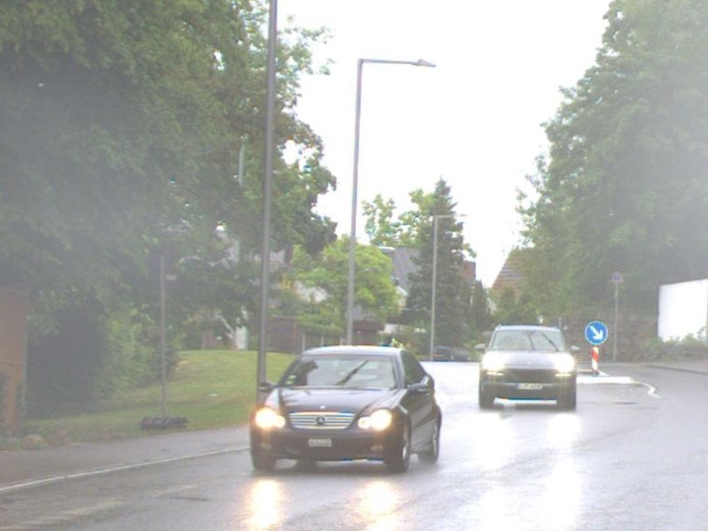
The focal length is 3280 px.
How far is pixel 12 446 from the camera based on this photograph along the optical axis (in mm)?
36006

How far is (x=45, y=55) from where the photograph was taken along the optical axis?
124ft

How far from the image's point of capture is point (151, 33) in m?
39.0

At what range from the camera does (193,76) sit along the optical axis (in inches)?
1596

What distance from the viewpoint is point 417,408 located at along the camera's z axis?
36.6 meters

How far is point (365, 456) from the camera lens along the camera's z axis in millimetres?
36254

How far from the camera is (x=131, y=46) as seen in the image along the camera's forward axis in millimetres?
39100

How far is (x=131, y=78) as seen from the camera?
131 feet
